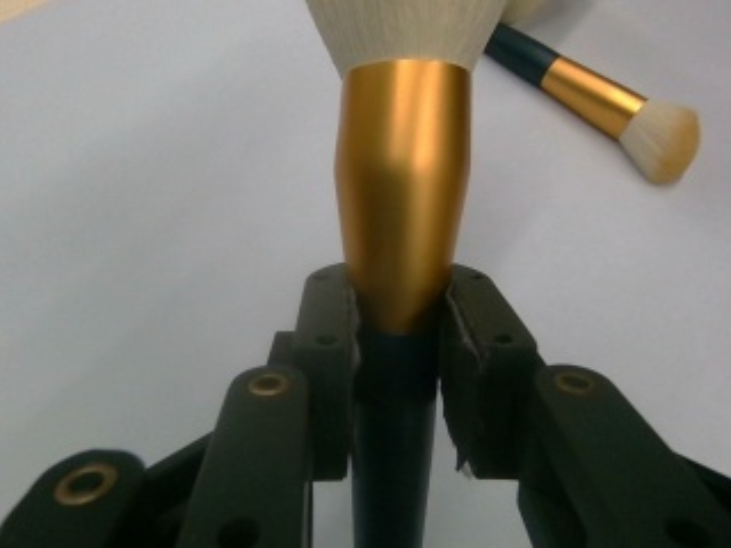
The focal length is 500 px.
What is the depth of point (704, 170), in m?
0.234
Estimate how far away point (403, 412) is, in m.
0.082
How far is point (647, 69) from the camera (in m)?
0.265
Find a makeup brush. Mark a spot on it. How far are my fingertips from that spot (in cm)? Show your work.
Where the fingertips would meet: pixel (392, 302), depth ≈ 11.2 cm
Makeup brush: pixel (654, 126), depth ≈ 21.4 cm
Forward = object depth - fingertip depth = 21.4 - 11.2 = 10.2 cm
Right of the fingertips ≈ 12.4 cm
Down from the fingertips ≈ -7.1 cm
Distance = √(forward² + right² + down²) = √(10.2² + 12.4² + (-7.1)²) = 17.6 cm
